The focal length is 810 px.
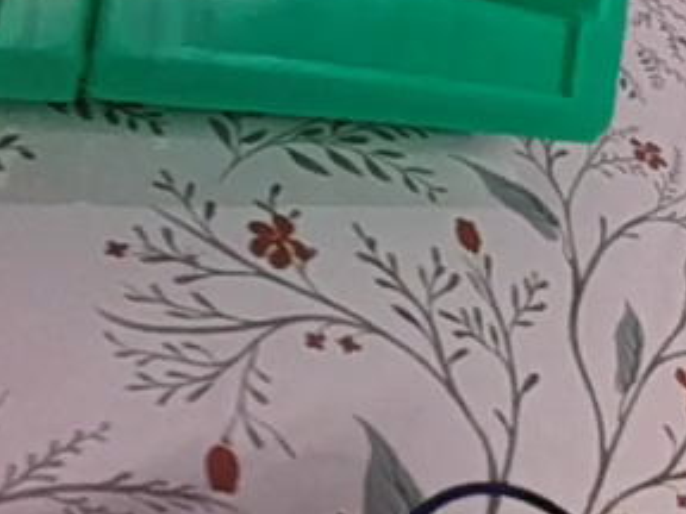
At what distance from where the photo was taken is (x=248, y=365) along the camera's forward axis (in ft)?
0.47

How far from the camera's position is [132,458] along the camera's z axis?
12.3 cm

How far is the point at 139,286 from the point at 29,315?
2.1cm

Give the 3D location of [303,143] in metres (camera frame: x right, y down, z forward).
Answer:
(-0.009, -0.025, 0.183)

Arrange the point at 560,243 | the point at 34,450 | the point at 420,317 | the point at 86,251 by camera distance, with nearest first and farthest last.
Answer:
the point at 34,450
the point at 86,251
the point at 420,317
the point at 560,243

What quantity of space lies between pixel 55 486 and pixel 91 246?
0.152 feet

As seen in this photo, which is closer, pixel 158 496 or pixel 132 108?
pixel 158 496

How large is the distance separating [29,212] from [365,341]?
6.7cm

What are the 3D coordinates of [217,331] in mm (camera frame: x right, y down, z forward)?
(-22, 13, 144)

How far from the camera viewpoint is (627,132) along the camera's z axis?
0.806 feet

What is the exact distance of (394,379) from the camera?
15.2cm

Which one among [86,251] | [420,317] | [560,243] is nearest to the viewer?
[86,251]

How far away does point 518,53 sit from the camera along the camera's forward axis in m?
0.17

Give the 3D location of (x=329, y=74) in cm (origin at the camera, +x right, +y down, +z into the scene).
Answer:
(-0.3, -3.3, 14.7)

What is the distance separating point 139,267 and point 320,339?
3.6 centimetres

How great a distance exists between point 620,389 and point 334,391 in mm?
68

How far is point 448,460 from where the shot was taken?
0.14 meters

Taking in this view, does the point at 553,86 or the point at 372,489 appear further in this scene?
the point at 553,86

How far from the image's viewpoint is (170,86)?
0.442ft

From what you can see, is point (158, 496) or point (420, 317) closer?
point (158, 496)

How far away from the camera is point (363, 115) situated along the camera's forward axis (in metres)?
0.16

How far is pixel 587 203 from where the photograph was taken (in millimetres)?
211

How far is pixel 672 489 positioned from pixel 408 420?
2.42 inches
